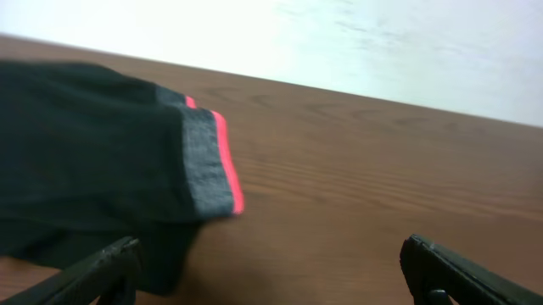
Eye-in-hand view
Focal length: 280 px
(1) Can you measure the spot at pixel [61, 203] to the spot at pixel [323, 39] in m?
Solution: Roughly 0.539 m.
(2) Using depth, how far is the spot at pixel [50, 47] from the spot at pixel [64, 250] in m?
Solution: Roughly 0.497 m.
(3) the spot at pixel [61, 203] or the spot at pixel [169, 176] nearer to camera
Solution: The spot at pixel [61, 203].
(4) In this image, which is closer: the spot at pixel [50, 47] or the spot at pixel [64, 250]?
Solution: The spot at pixel [64, 250].
(5) What's the depth of the spot at pixel [323, 39] in this frame in m?
Solution: Roughly 0.574 m.
(6) Which would the camera see as farther away: the spot at pixel [414, 47] or the spot at pixel [515, 100]?
Solution: The spot at pixel [515, 100].
